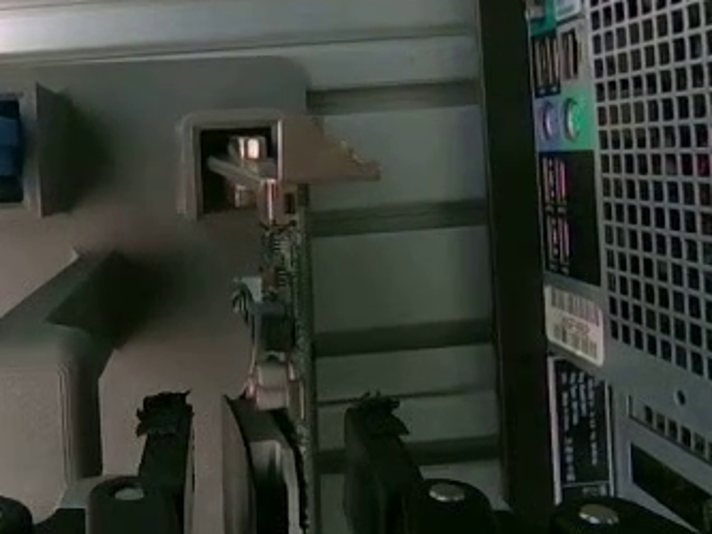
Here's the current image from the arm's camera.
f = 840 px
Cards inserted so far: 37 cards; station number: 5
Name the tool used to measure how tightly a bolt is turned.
A torque wrench
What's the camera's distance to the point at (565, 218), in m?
The point at (565, 218) sits about 0.254 m away.
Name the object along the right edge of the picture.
It is the back of a desktop computer case, with ports and a metal grille.
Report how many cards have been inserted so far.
37 cards
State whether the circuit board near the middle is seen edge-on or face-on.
Edge-on
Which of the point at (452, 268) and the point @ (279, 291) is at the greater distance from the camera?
Farther: the point at (452, 268)
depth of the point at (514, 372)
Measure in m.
About 0.279 m.
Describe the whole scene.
A camera looks down on a gray surface with molded shapes and a ribbed section, where a thin circuit board is seen edge-on near the middle. Dark gripper parts show along the bottom, and the back of a computer with ports and a metal grille is on the right.
